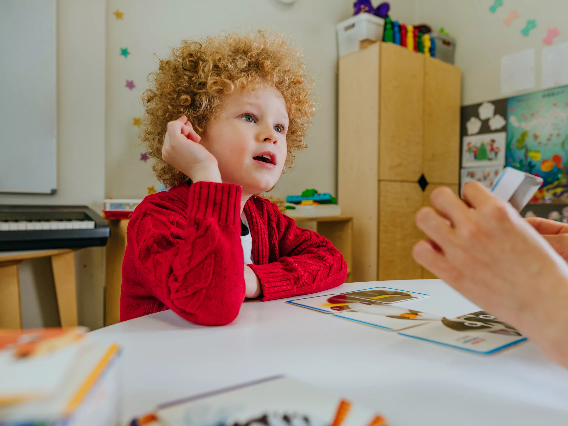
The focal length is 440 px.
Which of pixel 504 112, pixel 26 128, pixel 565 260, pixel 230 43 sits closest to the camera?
pixel 565 260

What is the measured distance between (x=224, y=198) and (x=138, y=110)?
1647mm

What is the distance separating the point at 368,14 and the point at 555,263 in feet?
8.62

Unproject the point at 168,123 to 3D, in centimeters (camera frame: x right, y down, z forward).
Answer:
(-24, -19, 91)

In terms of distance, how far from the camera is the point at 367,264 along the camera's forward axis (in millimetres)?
2614

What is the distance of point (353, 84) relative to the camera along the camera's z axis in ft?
8.97

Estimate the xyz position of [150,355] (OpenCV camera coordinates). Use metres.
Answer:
(-0.15, 0.16, 0.50)

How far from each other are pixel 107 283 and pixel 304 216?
3.27ft

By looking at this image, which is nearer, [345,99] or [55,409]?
[55,409]

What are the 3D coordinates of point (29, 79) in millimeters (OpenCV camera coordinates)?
(-1062, -560, 1853)

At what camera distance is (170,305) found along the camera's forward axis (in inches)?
26.7

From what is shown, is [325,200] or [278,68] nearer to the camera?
[278,68]

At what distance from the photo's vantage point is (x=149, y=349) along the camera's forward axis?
520 millimetres

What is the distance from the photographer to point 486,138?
2896mm

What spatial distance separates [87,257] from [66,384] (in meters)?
1.90

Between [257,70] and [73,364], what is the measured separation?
3.07 ft

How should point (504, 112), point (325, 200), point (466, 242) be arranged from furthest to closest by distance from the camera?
point (504, 112)
point (325, 200)
point (466, 242)

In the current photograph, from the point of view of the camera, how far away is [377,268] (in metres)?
2.56

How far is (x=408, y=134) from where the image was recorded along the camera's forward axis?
8.86 feet

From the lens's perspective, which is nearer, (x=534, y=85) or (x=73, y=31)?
(x=73, y=31)

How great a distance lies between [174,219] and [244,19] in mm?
2052

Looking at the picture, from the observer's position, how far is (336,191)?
9.65 ft

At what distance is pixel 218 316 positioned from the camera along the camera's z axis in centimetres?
62
